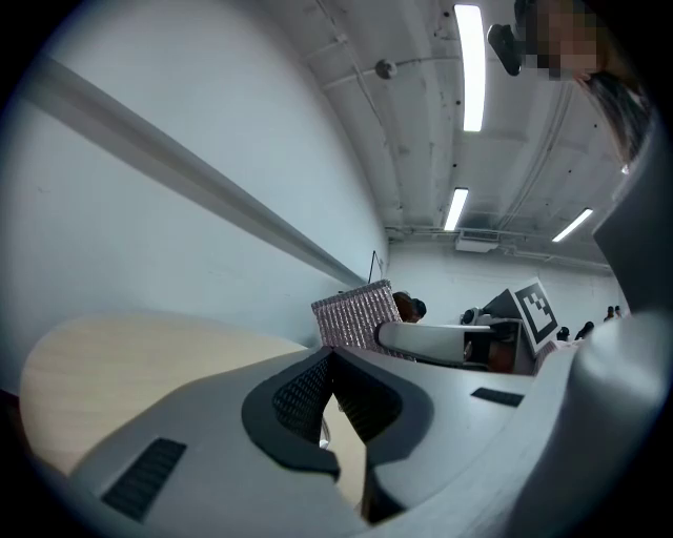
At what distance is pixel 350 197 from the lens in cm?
188.3

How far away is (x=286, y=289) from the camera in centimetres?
131.7

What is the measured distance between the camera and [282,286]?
1.27m

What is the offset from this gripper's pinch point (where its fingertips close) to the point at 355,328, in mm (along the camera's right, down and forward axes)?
(12, 10, 43)

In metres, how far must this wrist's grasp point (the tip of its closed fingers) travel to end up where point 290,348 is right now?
0.79

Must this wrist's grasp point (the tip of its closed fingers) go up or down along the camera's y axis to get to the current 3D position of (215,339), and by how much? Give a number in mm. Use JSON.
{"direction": "down", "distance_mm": 265}

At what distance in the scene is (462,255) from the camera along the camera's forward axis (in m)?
3.19

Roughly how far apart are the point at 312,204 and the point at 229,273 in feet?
2.74

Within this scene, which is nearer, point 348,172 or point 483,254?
point 348,172

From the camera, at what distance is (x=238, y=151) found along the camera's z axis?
655mm

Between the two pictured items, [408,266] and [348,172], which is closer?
[348,172]

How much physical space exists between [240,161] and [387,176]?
2.21 meters

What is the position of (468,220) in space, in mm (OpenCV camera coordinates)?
(2781, -961, 2695)

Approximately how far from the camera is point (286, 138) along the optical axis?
0.92m

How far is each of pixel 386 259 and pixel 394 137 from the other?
2.56 m

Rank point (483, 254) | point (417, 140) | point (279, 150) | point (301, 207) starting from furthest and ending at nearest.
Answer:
1. point (483, 254)
2. point (417, 140)
3. point (301, 207)
4. point (279, 150)

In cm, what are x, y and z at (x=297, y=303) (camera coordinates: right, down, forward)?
(-36.7, 35.3, 144.7)

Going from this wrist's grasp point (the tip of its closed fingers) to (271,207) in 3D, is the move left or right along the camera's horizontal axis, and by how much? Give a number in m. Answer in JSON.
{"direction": "left", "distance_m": 0.407}

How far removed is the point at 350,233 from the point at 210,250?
1535 millimetres

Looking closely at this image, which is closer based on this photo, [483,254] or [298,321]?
[298,321]

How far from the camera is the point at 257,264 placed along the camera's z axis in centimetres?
104.1

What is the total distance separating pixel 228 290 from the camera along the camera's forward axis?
87.4 centimetres

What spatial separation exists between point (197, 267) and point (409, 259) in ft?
12.80

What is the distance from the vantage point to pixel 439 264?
3354mm

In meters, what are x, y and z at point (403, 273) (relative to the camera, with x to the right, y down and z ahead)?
(1.597, 0.190, 3.594)

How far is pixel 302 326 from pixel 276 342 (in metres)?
0.77

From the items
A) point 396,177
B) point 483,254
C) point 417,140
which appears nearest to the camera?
point 417,140
